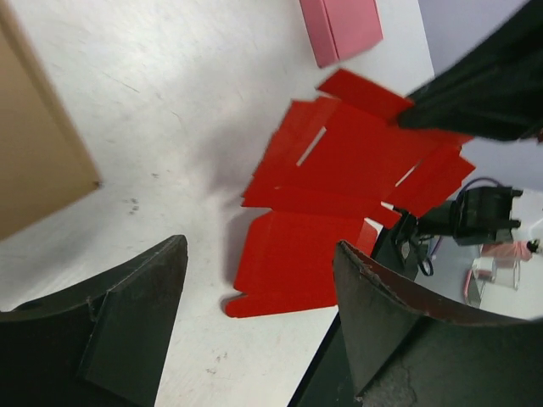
Q: Along the viewing direction, how far away is point column 508, row 253 (cm)?
A: 89.4
Q: Pick the farther one: point column 310, row 34 or point column 436, row 307.
A: point column 310, row 34
Q: Tell me the distance from the viewpoint to point column 284, row 264. [cm]
A: 29.6
